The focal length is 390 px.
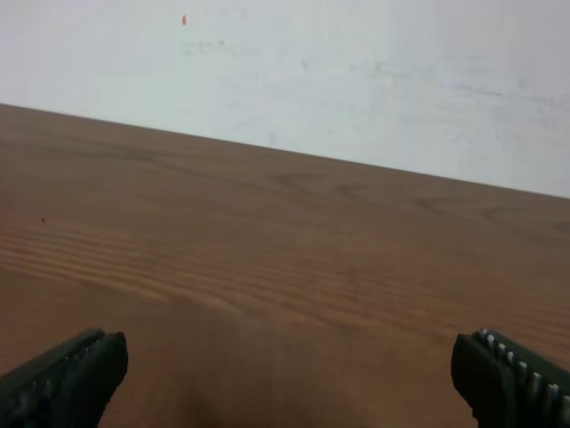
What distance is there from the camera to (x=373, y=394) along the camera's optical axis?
0.889ft

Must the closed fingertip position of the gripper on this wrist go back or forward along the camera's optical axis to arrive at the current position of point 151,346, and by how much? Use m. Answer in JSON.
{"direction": "forward", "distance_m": 0.186}

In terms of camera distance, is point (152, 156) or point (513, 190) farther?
point (513, 190)

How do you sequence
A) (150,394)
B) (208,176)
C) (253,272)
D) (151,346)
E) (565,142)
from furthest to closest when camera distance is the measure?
1. (565,142)
2. (208,176)
3. (253,272)
4. (151,346)
5. (150,394)

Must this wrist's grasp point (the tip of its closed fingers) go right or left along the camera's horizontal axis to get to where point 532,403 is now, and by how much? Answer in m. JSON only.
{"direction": "right", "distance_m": 0.048}

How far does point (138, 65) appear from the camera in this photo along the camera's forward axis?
566mm

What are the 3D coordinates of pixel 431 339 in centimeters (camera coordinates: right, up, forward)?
(12.4, -10.6, 32.1)

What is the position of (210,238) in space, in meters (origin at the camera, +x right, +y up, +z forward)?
(-0.076, -0.025, 0.399)

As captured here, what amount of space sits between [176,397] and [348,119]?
451 millimetres

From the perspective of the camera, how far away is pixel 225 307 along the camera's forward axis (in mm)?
321

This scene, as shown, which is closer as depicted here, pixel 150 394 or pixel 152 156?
pixel 150 394

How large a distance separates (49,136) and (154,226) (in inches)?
10.68

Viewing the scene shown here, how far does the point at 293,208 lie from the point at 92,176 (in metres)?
0.246

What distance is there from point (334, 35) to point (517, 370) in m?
0.522

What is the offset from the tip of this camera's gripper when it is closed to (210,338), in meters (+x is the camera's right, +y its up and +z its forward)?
(-0.057, -0.060, 0.198)

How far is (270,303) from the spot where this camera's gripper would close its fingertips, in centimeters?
24.1

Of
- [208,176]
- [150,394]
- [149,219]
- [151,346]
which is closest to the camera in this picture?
[150,394]

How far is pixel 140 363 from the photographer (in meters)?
0.268

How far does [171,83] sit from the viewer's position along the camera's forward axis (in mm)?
574

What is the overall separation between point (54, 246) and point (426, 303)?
13.72 inches

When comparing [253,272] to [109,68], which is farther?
[109,68]

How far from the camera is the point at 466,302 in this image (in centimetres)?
36.7

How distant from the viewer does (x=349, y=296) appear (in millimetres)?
352

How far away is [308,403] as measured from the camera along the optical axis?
259mm

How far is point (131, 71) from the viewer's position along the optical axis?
22.47 inches

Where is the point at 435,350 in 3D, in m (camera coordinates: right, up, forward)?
(0.123, -0.111, 0.312)

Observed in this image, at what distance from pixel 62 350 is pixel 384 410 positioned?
0.782 feet
